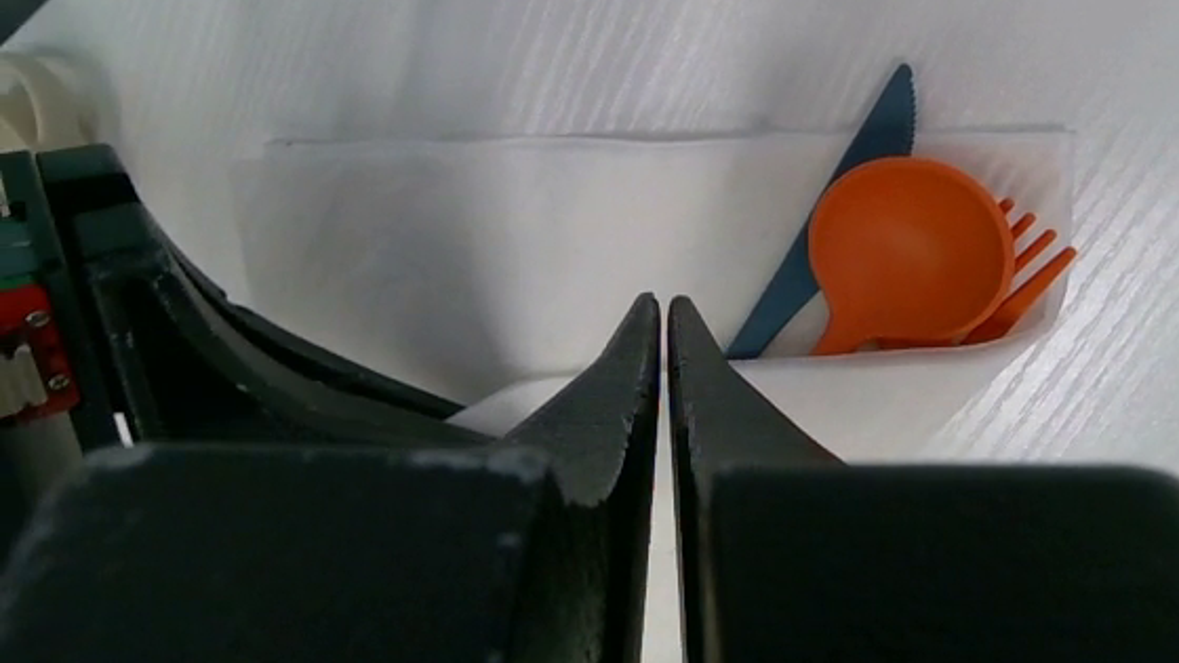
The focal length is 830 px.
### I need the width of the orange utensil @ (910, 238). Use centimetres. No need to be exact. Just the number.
4

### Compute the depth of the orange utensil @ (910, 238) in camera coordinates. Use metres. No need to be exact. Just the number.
0.17

